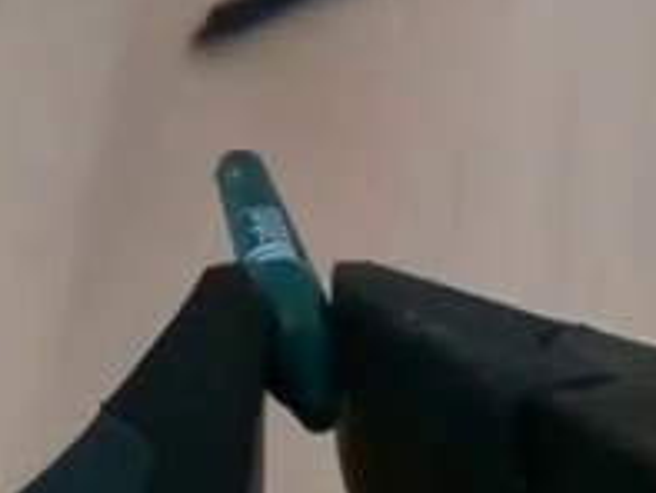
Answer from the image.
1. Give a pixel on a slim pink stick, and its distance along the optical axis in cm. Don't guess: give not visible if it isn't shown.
not visible
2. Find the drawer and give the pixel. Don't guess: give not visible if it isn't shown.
not visible
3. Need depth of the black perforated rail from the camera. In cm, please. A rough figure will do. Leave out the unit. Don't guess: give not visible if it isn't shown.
not visible
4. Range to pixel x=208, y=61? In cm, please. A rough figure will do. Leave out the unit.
35
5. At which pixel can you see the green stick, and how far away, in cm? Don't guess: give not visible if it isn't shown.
x=268, y=248, 11 centimetres
